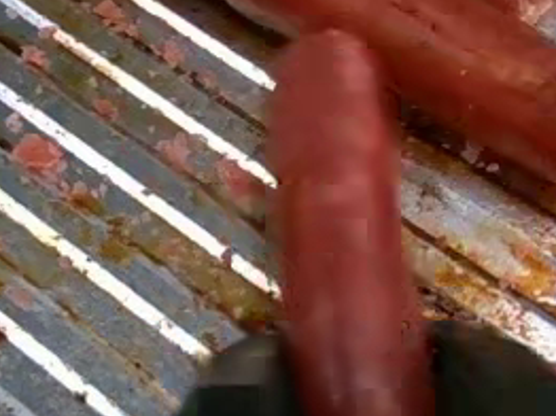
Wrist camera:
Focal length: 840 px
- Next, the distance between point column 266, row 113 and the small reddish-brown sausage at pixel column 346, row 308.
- 2 in
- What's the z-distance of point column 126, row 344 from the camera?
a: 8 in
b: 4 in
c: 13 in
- b
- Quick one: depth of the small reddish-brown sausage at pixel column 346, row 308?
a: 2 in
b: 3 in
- b
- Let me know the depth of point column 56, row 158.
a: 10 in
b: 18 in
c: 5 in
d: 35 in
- c
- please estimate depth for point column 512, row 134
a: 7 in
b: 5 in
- b
